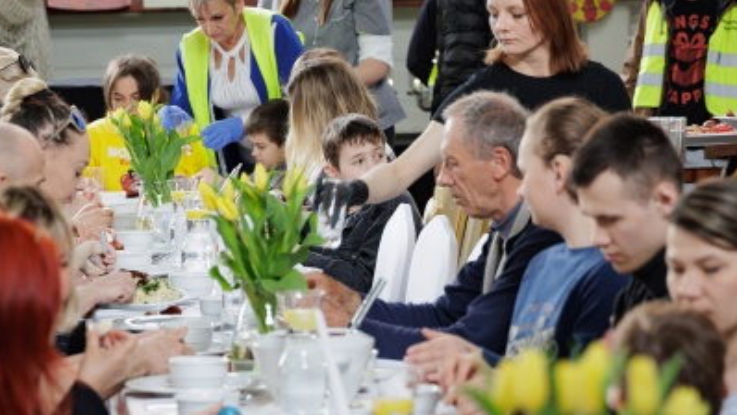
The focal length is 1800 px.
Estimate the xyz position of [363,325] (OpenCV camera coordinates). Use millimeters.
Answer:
(-9, 240, 3674)

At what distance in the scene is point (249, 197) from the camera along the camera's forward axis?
3531 mm

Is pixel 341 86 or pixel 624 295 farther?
pixel 341 86

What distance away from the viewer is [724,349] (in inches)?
88.5

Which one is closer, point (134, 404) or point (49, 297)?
point (49, 297)

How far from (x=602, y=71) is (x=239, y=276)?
73.2 inches

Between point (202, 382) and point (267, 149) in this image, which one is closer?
point (202, 382)

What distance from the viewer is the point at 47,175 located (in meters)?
5.21

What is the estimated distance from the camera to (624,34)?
11.6 m

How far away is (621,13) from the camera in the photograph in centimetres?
1155

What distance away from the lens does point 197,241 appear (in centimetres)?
489

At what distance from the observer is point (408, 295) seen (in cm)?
487

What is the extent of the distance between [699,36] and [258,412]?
5211 millimetres

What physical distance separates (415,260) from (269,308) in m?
1.29

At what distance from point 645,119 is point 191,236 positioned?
2008 mm

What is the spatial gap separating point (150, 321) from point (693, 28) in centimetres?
444

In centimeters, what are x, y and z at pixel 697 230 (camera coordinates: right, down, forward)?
(48, 3, 263)

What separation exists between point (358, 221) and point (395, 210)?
0.39ft

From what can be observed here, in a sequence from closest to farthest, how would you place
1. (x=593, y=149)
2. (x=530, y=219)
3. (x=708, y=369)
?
(x=708, y=369), (x=593, y=149), (x=530, y=219)

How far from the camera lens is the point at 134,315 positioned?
427 centimetres

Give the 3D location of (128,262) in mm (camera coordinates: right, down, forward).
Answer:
(-681, 155, 5126)

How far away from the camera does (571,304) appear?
336 centimetres

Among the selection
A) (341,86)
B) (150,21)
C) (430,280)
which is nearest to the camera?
(430,280)
